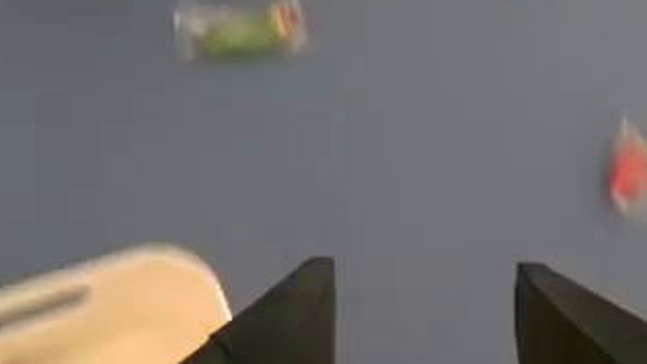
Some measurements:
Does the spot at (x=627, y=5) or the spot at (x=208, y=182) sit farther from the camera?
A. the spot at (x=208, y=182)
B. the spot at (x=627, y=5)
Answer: B. the spot at (x=627, y=5)
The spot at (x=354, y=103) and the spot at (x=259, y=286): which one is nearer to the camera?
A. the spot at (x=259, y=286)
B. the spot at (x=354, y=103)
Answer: A. the spot at (x=259, y=286)
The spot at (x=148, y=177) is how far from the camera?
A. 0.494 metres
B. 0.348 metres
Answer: B. 0.348 metres
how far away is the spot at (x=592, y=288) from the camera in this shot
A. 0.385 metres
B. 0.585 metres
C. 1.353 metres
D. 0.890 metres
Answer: A. 0.385 metres
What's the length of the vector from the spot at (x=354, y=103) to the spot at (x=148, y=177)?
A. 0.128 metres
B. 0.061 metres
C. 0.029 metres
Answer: A. 0.128 metres
